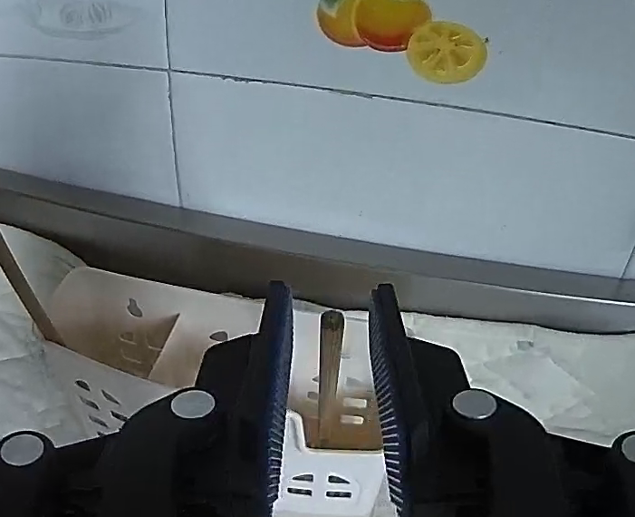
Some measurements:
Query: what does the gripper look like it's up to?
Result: Lining up to grasp an upright wooden stick, or just having released it
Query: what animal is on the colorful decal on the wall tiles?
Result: No animal, it's fruit
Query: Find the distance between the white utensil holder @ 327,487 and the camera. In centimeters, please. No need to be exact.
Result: 30 cm
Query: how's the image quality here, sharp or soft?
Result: It's a bit soft and low-res, but the main objects are still easy to make out.
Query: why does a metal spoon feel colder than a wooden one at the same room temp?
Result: Metal conducts heat away from your hand much faster than wood does.
